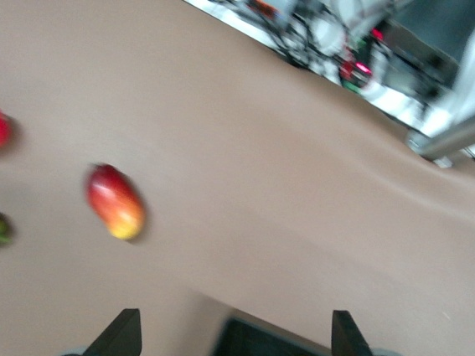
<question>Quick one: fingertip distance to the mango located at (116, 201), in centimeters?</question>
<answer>38.5</answer>
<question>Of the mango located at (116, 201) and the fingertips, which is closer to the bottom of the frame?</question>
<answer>the fingertips</answer>
